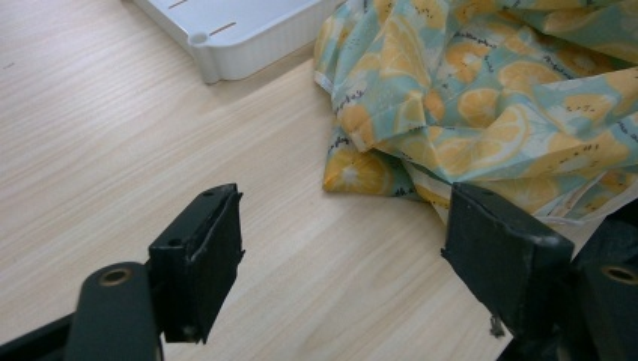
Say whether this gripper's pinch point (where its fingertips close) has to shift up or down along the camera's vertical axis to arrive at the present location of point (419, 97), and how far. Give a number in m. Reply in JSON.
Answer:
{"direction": "up", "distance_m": 0.043}

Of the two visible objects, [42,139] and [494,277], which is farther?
[42,139]

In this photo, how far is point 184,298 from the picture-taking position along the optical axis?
6.9cm

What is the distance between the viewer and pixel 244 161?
0.221m

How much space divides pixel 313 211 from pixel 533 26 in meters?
0.247

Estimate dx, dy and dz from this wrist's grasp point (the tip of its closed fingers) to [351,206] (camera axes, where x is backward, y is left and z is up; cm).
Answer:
(-9.2, -1.1, -1.0)

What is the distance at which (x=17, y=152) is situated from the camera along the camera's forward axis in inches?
8.68

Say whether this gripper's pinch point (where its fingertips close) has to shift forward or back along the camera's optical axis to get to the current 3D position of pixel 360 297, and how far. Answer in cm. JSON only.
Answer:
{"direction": "forward", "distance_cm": 6.3}

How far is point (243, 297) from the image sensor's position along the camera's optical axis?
0.571 ft

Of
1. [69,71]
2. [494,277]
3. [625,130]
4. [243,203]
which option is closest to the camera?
[494,277]

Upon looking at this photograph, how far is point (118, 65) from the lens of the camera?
0.891 feet

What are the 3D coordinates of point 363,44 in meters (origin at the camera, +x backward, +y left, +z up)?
(-0.218, -0.031, 0.091)

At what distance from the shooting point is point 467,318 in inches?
6.73

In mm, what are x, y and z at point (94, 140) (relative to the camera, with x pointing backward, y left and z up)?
(-228, 158, 28)

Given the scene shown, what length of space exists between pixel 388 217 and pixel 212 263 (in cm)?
14.1

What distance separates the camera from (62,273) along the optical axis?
7.01 inches

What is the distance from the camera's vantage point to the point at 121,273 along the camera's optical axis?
0.067m

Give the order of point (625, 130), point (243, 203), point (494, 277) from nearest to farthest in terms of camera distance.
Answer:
point (494, 277)
point (625, 130)
point (243, 203)

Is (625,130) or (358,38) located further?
(358,38)

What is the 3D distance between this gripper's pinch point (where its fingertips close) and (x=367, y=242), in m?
0.088

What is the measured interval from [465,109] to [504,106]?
0.083 meters

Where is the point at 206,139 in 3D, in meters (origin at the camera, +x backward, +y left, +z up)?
(-0.231, 0.078, 0.029)

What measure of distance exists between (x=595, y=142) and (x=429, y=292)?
0.104 meters

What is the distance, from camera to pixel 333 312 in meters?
0.171

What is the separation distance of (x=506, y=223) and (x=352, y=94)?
13.5cm

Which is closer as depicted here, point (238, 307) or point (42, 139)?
point (238, 307)

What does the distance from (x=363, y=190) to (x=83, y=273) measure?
0.166 metres
